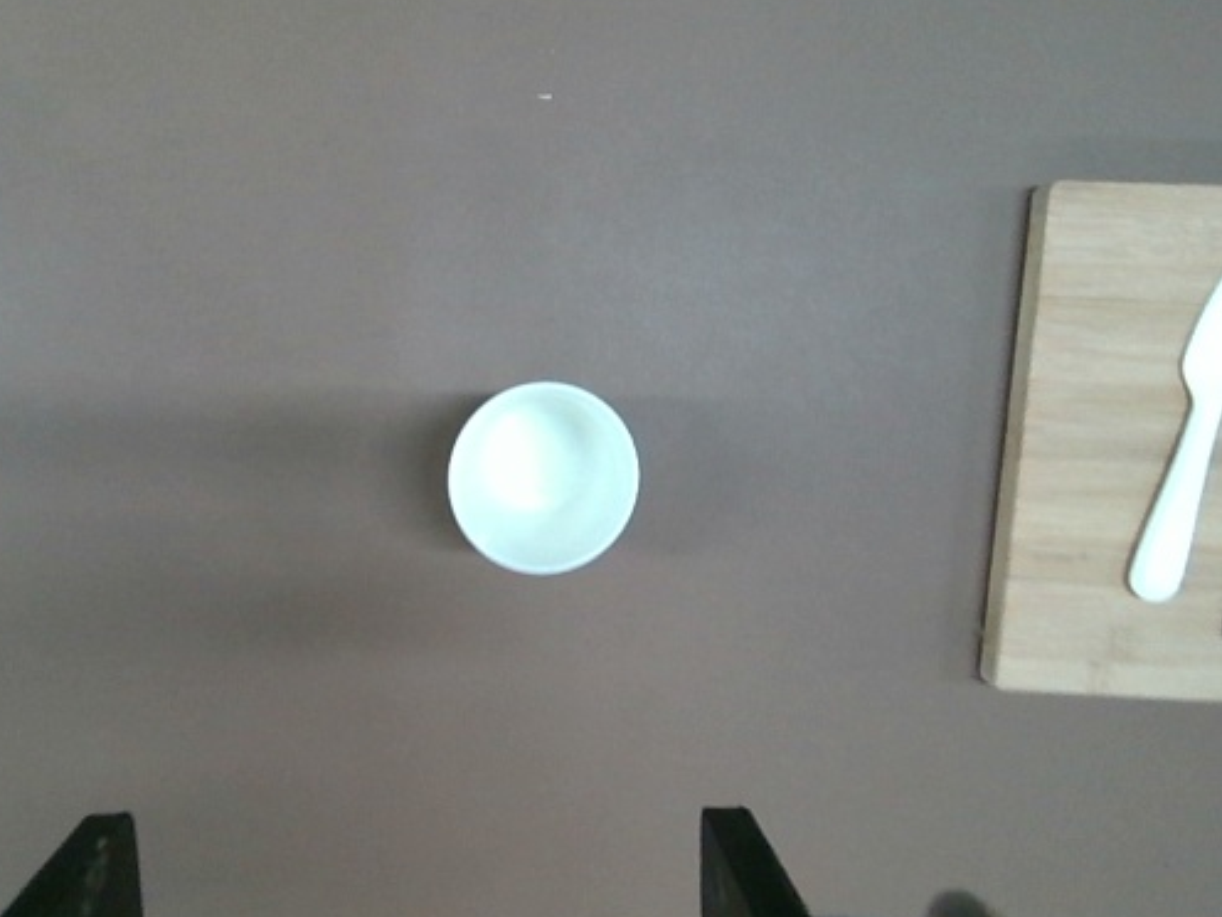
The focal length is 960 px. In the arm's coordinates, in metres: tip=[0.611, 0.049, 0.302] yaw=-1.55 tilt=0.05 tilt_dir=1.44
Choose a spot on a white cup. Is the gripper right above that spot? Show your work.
White cup: at (543, 467)
Going straight down, the gripper lands at: (483, 531)
Error right in the picture: about 0.029 m
Error up in the picture: about 0.033 m
Picture right, in the arm's axes = (cos(yaw), sin(yaw)) = (cos(-1.55), sin(-1.55)) = (0.021, -1.000)
Picture up, in the arm's axes = (-sin(yaw), cos(yaw)) = (1.000, 0.021)
Move = error right * picture right + error up * picture up = 0.029 * (0.021, -1.000) + 0.033 * (1.000, 0.021) = (0.034, -0.028) m
New position = tip + move = (0.611, 0.049) + (0.034, -0.028) = (0.645, 0.021) m
Distance to move = sqrt(0.034^2 + (-0.028)^2) = 0.044 m
Lined up (within 0.02 m)? 0.044 >= 0.02, so no
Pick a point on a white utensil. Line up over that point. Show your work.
White utensil: at (1210, 356)
Going straight down, the gripper lands at: (483, 531)
Error right in the picture: about 0.333 m
Error up in the picture: about 0.080 m
Picture right, in the arm's axes = (cos(yaw), sin(yaw)) = (cos(-1.55), sin(-1.55)) = (0.021, -1.000)
Picture up, in the arm's axes = (-sin(yaw), cos(yaw)) = (1.000, 0.021)
Move = error right * picture right + error up * picture up = 0.333 * (0.021, -1.000) + 0.080 * (1.000, 0.021) = (0.087, -0.331) m
New position = tip + move = (0.611, 0.049) + (0.087, -0.331) = (0.698, -0.282) m
Distance to move = sqrt(0.087^2 + (-0.331)^2) = 0.342 m
Lined up to begin with (within 0.02 m)? 0.342 >= 0.02, so no
